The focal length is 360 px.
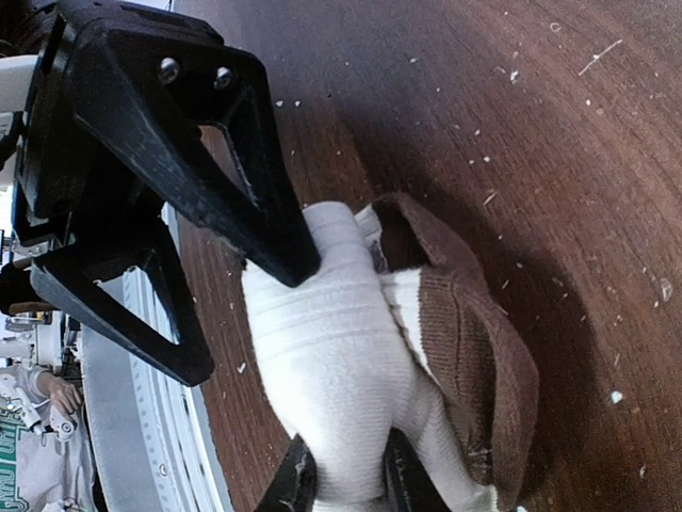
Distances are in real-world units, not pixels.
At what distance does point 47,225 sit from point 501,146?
0.17 m

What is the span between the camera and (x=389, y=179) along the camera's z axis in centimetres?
11.9

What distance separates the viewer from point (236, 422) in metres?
0.17

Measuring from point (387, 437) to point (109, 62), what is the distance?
107 millimetres

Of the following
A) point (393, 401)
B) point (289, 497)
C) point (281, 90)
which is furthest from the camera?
point (281, 90)

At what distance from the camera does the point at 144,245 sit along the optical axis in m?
0.14

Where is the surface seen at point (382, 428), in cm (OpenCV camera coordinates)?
(0.8, 4.1, 7.7)

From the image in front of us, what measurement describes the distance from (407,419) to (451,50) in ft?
0.37

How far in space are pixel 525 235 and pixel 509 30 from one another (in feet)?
0.22

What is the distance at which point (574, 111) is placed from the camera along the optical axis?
7.9cm

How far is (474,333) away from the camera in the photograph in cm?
8.1

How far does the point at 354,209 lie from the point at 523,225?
0.06m

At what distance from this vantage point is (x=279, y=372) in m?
0.09

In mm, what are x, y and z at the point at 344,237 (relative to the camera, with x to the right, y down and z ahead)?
(0, -4, 100)

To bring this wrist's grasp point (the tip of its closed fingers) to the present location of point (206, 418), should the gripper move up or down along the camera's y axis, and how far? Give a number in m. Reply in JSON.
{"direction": "down", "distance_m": 0.044}

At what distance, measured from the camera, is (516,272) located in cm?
8.8

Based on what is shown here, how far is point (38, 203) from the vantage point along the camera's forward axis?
0.282 feet

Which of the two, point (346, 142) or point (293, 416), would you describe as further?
point (346, 142)

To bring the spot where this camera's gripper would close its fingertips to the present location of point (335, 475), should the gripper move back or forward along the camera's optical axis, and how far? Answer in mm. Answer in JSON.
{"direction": "back", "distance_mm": 20}

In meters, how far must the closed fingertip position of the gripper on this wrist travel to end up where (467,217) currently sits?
0.07

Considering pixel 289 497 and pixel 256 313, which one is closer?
pixel 289 497

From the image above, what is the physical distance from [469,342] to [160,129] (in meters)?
0.09

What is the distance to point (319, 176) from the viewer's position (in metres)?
0.14

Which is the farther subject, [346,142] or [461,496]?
[346,142]

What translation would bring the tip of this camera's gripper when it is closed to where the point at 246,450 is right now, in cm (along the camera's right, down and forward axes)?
(-5.2, 4.5, 6.8)

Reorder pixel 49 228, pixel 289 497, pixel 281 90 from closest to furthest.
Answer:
pixel 289 497, pixel 49 228, pixel 281 90

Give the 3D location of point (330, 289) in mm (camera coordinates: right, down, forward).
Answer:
(-4, 9, 90)
